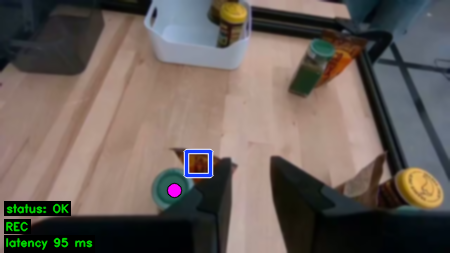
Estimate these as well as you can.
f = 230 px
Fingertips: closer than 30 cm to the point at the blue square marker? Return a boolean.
True
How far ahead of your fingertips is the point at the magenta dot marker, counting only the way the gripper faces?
10.3 cm
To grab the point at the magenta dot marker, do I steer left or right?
Left
